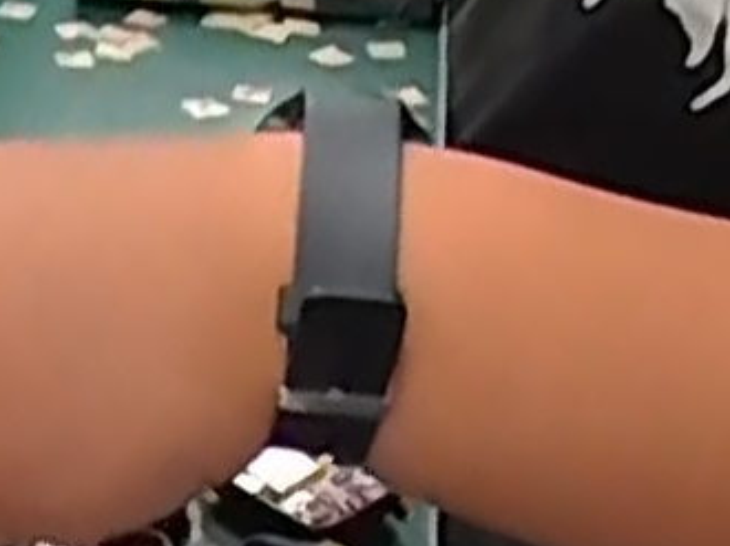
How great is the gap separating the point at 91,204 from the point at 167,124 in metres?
0.312

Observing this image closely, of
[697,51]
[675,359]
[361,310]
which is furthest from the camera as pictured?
[697,51]

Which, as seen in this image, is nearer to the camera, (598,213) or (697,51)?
(598,213)

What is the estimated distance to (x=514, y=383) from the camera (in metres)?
0.341

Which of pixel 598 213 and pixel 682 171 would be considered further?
pixel 682 171

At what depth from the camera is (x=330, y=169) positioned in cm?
33.3

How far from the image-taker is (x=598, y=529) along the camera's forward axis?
35.8 centimetres

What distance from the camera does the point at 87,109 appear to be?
0.625 metres

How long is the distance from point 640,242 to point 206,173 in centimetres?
8.9

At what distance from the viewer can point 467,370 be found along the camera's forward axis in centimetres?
33.8

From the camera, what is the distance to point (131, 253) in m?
0.322

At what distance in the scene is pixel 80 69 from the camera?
65.9 cm

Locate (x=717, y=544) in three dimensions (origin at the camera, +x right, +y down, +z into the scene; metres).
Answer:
(0.073, 0.057, 0.355)

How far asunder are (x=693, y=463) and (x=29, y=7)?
0.446 metres

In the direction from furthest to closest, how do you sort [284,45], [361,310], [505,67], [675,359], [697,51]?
[284,45] → [505,67] → [697,51] → [675,359] → [361,310]

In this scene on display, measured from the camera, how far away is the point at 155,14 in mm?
716

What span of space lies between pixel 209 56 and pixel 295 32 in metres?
0.041

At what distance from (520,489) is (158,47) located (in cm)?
39.1

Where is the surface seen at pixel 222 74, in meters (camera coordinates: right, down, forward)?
(-0.058, -0.081, 0.686)

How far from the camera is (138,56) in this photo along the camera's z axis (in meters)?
0.682

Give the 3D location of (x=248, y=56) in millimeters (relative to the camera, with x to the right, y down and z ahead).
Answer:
(-49, -91, 710)

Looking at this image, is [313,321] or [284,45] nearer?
[313,321]

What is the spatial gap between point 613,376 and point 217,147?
93mm
